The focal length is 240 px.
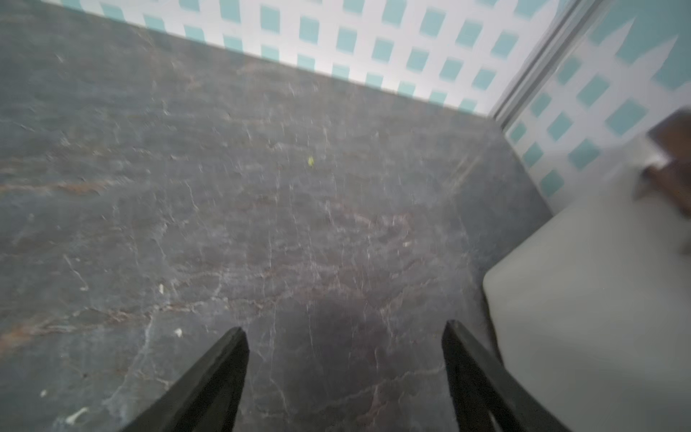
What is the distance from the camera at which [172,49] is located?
1.126 feet

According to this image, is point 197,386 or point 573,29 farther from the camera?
point 573,29

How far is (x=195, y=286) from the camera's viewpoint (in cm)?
16.2

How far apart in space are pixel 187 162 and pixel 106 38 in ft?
0.867

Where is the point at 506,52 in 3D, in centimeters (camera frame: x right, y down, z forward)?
(27.7, -24.3, 40.0)

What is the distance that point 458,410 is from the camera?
0.086 meters

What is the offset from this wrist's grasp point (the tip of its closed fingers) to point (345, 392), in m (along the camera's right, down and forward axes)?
(0.003, 0.051, 0.049)

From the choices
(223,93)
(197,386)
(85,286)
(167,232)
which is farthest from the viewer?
(223,93)

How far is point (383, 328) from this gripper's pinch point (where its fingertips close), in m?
0.086

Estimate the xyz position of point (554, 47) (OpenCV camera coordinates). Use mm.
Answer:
(327, -229, 366)

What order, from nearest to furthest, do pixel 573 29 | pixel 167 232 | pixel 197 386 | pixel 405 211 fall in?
pixel 197 386, pixel 167 232, pixel 405 211, pixel 573 29

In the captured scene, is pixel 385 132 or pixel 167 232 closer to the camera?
pixel 167 232

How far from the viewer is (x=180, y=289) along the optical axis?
15.9 cm

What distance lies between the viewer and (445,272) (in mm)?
211

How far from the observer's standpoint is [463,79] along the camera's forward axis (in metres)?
0.433

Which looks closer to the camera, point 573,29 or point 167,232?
point 167,232

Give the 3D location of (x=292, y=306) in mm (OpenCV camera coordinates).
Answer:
(-33, 62, 167)

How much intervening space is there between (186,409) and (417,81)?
1.624ft

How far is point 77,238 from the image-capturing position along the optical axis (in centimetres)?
16.4

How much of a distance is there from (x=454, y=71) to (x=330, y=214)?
0.370 metres

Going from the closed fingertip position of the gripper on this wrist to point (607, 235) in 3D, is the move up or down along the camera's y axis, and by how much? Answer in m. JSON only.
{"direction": "up", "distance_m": 0.039}

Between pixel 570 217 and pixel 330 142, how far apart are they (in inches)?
8.86

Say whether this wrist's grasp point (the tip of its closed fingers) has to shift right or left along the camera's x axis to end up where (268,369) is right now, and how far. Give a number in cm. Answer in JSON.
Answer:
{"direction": "left", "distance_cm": 4.3}

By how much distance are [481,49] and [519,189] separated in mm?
237

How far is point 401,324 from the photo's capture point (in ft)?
0.575

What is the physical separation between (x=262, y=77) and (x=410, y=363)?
0.367 m

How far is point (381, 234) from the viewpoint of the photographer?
0.727 ft
